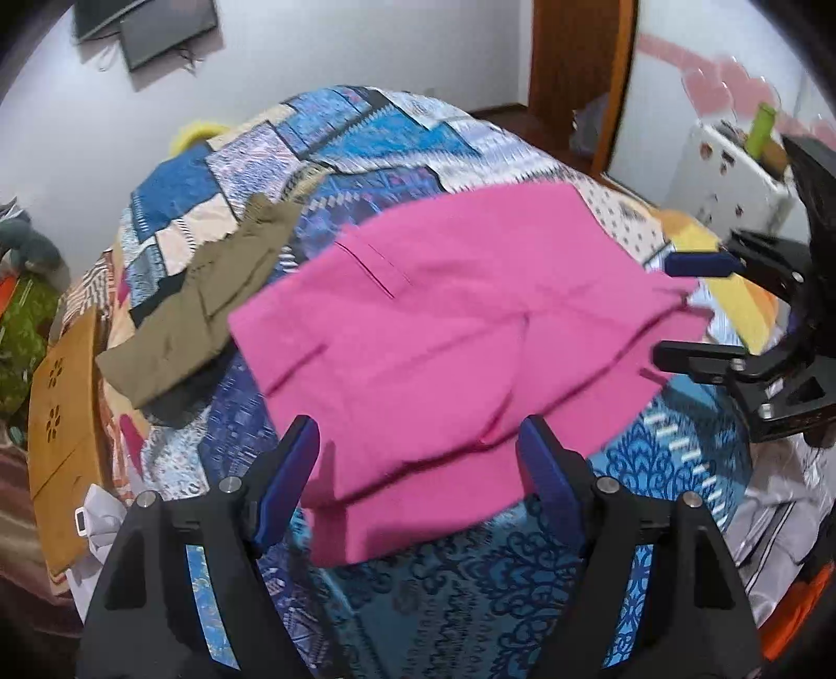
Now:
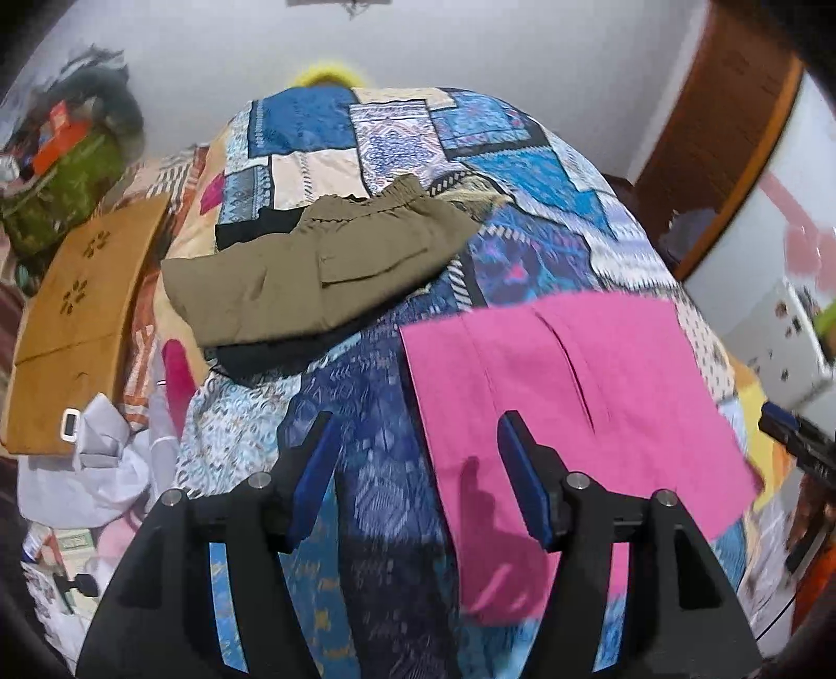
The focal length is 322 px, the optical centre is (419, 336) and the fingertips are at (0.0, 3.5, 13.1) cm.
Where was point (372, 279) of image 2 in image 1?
[238, 296]
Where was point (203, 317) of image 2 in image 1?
[133, 387]
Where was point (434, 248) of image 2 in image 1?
[276, 246]
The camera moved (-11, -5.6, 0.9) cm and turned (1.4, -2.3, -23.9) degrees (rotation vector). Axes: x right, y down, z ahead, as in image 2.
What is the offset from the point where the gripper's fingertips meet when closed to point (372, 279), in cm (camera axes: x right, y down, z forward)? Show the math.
In image 1: (238, 296)
Lens distortion: too large to triangulate
Estimated depth ≈ 32.0 cm
Right of the camera ≈ -4.8 cm
Down from the camera ≈ -5.8 cm
Offset = (right, down, depth) - fingertips = (-4.8, -5.8, 32.0) - (0.0, 3.5, 13.1) = (-4.8, -9.3, 18.9) cm
Between the fingers? no
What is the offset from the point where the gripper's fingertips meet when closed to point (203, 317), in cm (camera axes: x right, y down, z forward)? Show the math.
In image 1: (133, 387)
Lens distortion: too large to triangulate
Estimated depth ≈ 27.1 cm
Right of the camera ≈ -21.8 cm
Down from the camera ≈ -1.9 cm
Offset = (right, down, depth) - fingertips = (-21.8, -1.9, 27.1) - (0.0, 3.5, 13.1) = (-21.8, -5.4, 14.0) cm
Between the fingers? no
